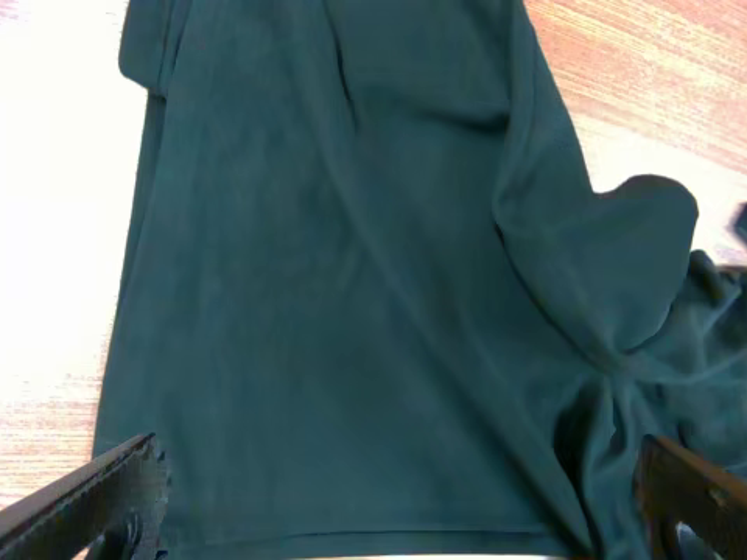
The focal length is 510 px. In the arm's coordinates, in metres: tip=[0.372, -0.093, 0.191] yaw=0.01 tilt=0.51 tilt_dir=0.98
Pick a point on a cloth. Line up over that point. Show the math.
Cloth: pixel (420, 324)
Going straight down, the gripper lands at: (295, 326)
Error right in the picture ≈ 0.074 m
Error up in the picture ≈ 0.000 m
Picture right, in the arm's axes = (cos(yaw), sin(yaw)) = (cos(0.01), sin(0.01)) = (1.000, 0.010)
Picture up, in the arm's axes = (-sin(yaw), cos(yaw)) = (-0.010, 1.000)
Move = error right · picture right + error up · picture up = 0.074 · (1.000, 0.010) + 0.000 · (-0.010, 1.000) = (0.074, 0.001) m
Goal = tip + move = (0.372, -0.093) + (0.074, 0.001) = (0.446, -0.092) m
Distance to move = √(0.074² + 0.001²) = 0.074 m
Lined up already (within 0.02 m)? 0.074 ≥ 0.02, so no
